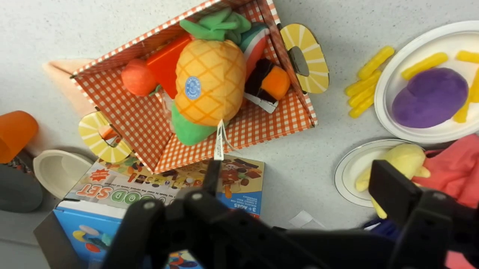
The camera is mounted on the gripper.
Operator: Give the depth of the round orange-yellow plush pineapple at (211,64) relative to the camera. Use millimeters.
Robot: 283 millimeters.
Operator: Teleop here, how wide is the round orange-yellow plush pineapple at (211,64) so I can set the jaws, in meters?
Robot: 0.075 meters.
